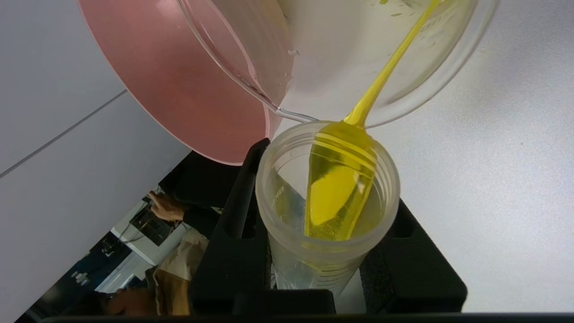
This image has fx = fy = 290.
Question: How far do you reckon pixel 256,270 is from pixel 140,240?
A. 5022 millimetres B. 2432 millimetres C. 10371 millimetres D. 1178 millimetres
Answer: B

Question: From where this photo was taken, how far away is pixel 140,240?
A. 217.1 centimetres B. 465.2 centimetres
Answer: A

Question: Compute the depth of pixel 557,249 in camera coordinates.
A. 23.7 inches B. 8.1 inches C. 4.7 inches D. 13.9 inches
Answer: B

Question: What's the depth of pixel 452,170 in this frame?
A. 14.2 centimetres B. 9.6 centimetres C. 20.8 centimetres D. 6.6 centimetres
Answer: C

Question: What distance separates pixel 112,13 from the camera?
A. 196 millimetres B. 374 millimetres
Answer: A

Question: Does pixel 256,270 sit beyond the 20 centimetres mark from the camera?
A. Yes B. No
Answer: B

